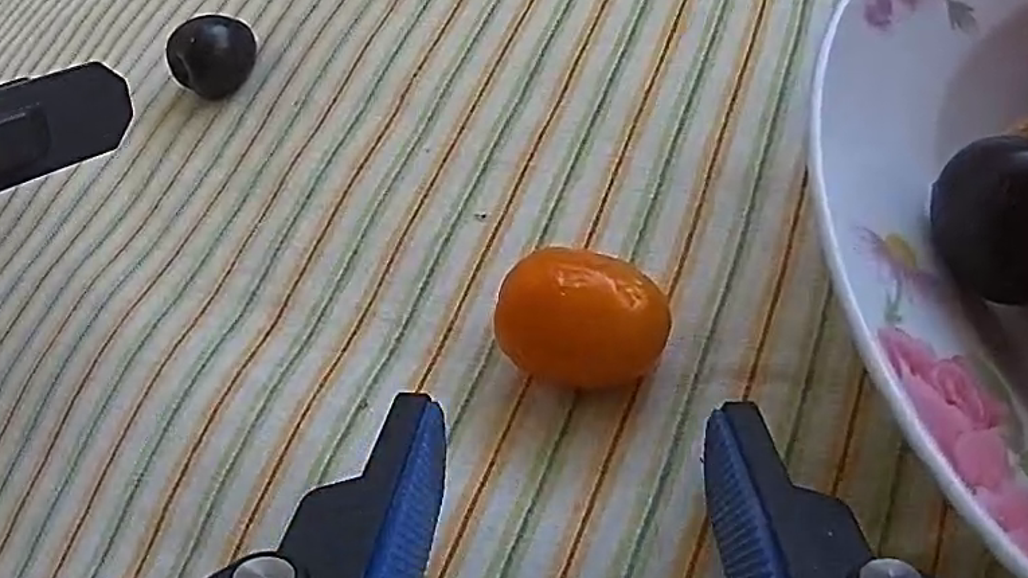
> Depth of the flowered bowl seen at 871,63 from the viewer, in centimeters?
13.8
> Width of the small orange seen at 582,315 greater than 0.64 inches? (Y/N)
Y
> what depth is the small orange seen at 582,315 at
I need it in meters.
0.130
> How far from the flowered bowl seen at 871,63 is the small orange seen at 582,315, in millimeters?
67
